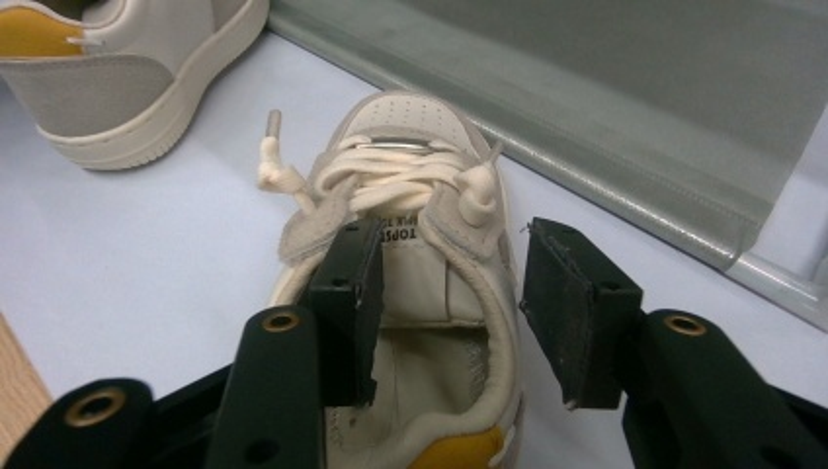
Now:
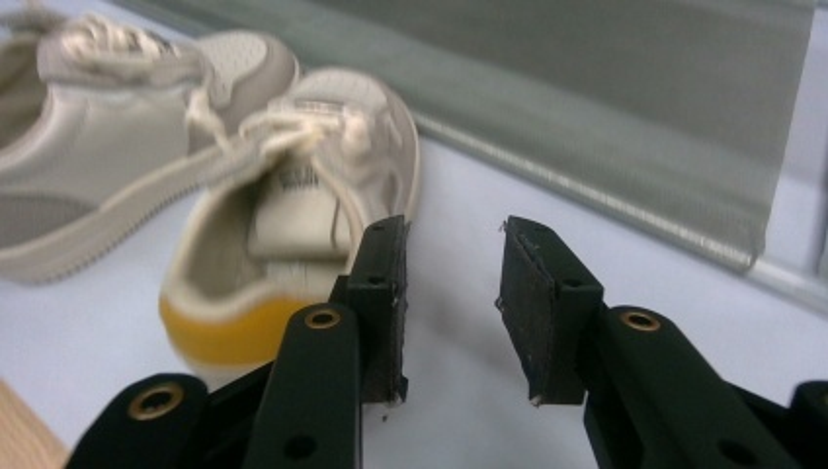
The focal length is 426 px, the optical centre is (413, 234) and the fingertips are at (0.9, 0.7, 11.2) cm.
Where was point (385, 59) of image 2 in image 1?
[393, 31]
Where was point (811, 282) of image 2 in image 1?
[794, 285]
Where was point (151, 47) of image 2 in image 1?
out of view
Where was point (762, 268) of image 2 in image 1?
[743, 267]
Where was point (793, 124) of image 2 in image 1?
[823, 120]
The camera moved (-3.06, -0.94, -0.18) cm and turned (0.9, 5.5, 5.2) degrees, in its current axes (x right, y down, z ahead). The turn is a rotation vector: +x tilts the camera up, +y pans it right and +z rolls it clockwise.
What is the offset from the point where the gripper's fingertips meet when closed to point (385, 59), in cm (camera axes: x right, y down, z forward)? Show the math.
In image 1: (393, 31)
Lens distortion: small
With the camera's turn undone = (393, 31) rotated by (-0.9, -5.5, -5.2) degrees = (334, 41)
Parallax in x = 334 - 385 = -51 px
Pixels from centre = 334 - 413 = -79 px
Depth = (focal length * move right - pixels from centre * move ahead) / parallax = (426 * (-3.06) - (-79) * (-0.18)) / (-51) = (-1303.56 - 14.22) / (-51) = -1317.78 / (-51) = 25.8 cm
Right of the camera = (x - centre x) * depth / focal length = (385 - 413) * 25.8 / 426 = -1.7 cm
Down from the camera = (y - centre y) * depth / focal length = (59 - 234) * 25.8 / 426 = -10.6 cm
From the fingertips = (right, down, depth) - fingertips = (-1.7, -10.6, 25.8) - (0.9, 0.7, 11.2) = (-2.6, -11.3, 14.6) cm
Would closing now pinch that exact spot? no
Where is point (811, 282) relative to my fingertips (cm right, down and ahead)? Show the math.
In image 1: (794, 285)
Lens distortion: small
With the camera's turn undone = (794, 285) rotated by (-0.9, -5.5, -5.2) degrees = (729, 257)
Parallax in x = 729 - 811 = -82 px
Pixels from centre = 729 - 413 = 316 px
Depth = (focal length * move right - pixels from centre * move ahead) / parallax = (426 * (-3.06) - 316 * (-0.18)) / (-82) = (-1303.56 - (-56.88)) / (-82) = -1246.68 / (-82) = 15.2 cm
Right of the camera = (x - centre x) * depth / focal length = (811 - 413) * 15.2 / 426 = 14.2 cm
Down from the camera = (y - centre y) * depth / focal length = (282 - 234) * 15.2 / 426 = 1.7 cm
From the fingertips = (right, down, depth) - fingertips = (14.2, 1.7, 15.2) - (0.9, 0.7, 11.2) = (13.3, 1.0, 4.0) cm
Would closing now pinch that exact spot? no
